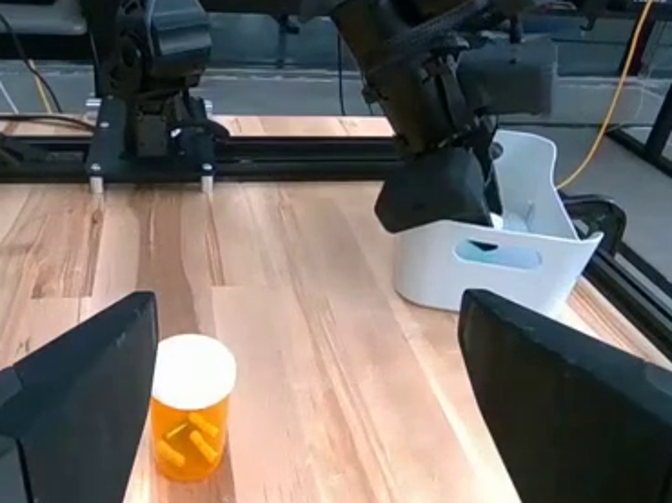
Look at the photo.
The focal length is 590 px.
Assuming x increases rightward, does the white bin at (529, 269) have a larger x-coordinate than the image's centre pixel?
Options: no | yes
yes
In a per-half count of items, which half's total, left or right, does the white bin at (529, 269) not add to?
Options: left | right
left
